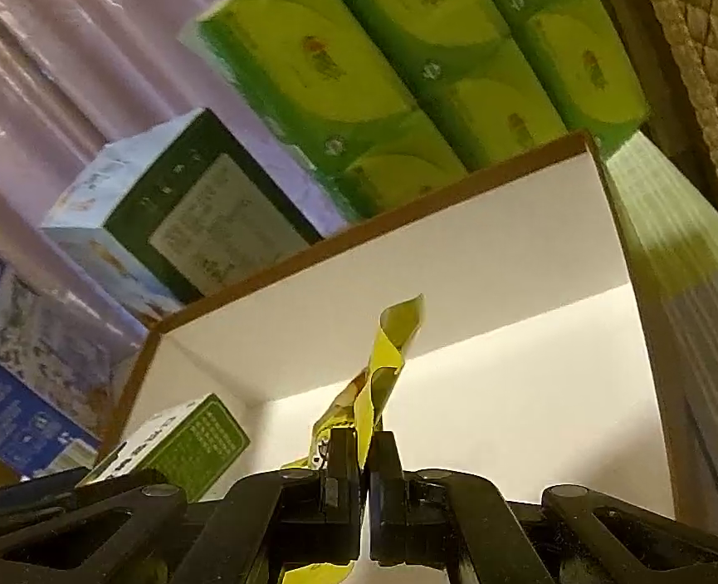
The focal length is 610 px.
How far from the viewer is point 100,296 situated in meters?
1.67

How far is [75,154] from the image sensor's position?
1382 mm

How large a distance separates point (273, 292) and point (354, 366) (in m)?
0.09

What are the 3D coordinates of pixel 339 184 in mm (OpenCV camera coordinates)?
(-13, -71, 403)

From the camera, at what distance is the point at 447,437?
14.64 inches

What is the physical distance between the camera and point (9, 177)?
1.41 meters

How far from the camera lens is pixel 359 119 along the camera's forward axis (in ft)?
1.26

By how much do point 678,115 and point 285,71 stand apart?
378mm

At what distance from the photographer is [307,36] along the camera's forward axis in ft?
1.16

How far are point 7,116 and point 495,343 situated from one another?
1.41 m

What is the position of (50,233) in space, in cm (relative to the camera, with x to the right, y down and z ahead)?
(-32.0, -6.1, 58.6)

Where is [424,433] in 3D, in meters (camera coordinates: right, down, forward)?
(0.042, 0.089, 0.385)

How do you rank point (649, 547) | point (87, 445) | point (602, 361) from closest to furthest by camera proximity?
point (649, 547)
point (602, 361)
point (87, 445)

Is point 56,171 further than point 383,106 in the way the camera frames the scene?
Yes

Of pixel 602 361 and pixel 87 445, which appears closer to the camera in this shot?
pixel 602 361

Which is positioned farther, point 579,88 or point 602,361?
point 579,88

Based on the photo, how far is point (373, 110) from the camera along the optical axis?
38.5cm

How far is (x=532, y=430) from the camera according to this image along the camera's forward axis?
13.34 inches

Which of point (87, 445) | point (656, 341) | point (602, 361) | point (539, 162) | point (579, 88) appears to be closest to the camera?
point (656, 341)

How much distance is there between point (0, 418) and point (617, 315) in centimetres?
54.5

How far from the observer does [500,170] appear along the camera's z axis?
31.9cm

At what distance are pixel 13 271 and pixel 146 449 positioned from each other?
549mm

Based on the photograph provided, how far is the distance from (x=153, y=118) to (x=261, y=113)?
3.724 feet
